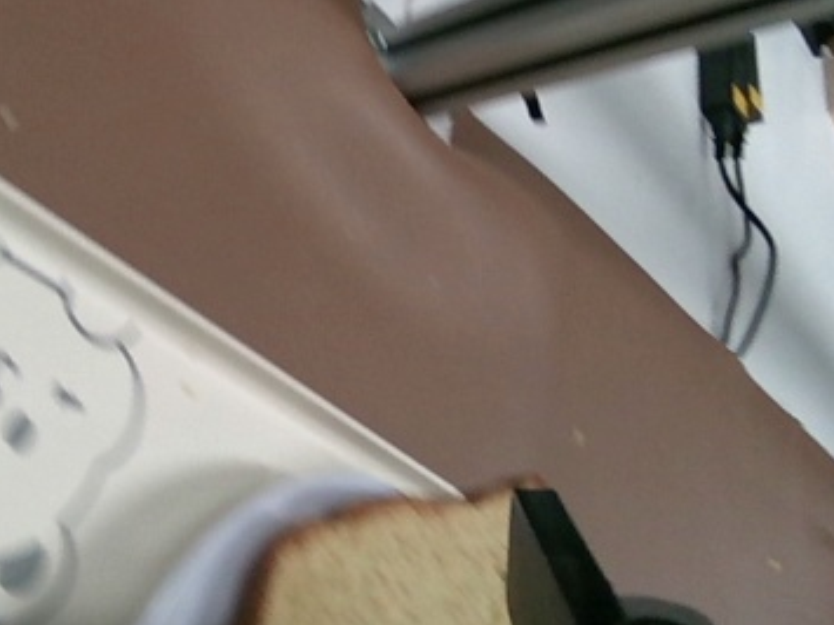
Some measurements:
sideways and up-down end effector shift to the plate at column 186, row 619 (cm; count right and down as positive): [-2, 8]
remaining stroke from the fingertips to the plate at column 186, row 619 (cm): 11
